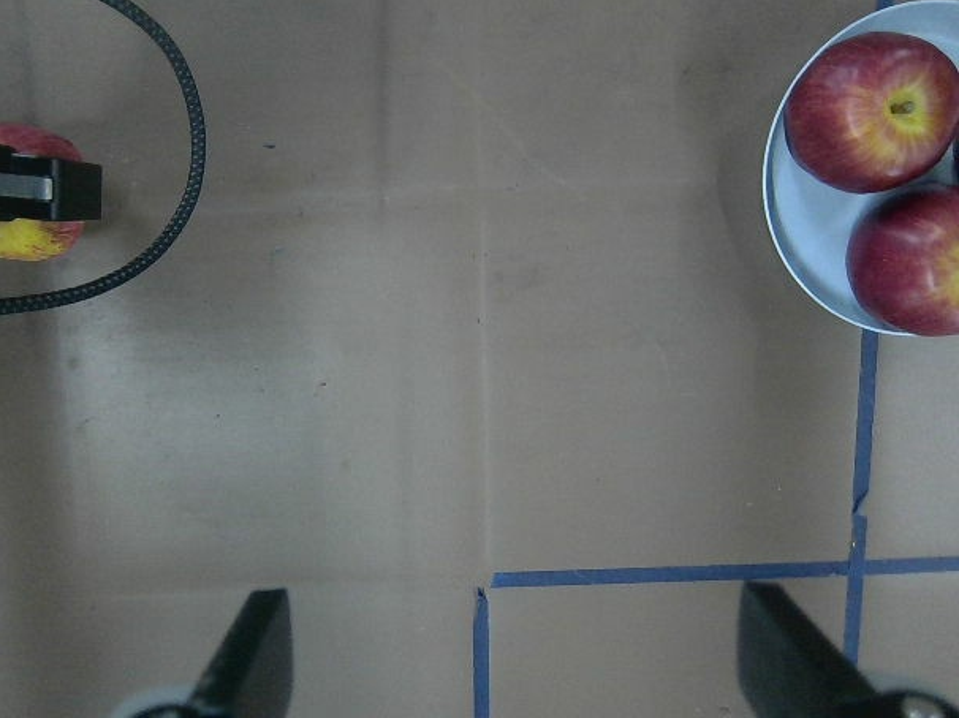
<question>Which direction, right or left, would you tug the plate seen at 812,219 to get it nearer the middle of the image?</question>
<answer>left</answer>
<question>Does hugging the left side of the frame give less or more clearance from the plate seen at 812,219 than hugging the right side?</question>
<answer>more</answer>
